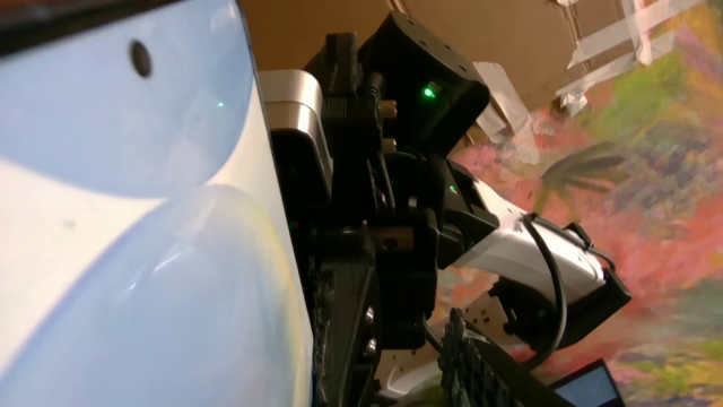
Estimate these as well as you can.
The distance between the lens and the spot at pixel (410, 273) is 169 mm.
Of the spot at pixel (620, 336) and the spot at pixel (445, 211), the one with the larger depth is the spot at pixel (620, 336).
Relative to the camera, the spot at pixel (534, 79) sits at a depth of 856 mm.
